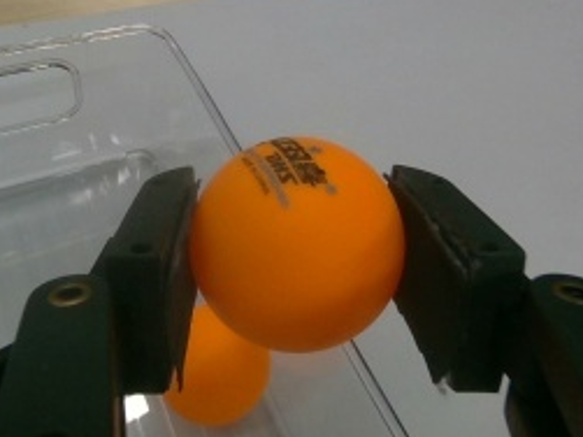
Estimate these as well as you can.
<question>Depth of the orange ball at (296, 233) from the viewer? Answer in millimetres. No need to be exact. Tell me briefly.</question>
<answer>I'd say 68 millimeters.</answer>
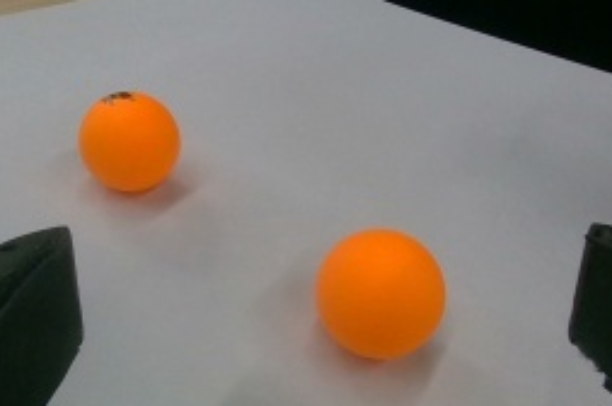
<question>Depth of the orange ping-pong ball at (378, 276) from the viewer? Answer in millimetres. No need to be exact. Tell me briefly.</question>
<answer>I'd say 149 millimeters.</answer>
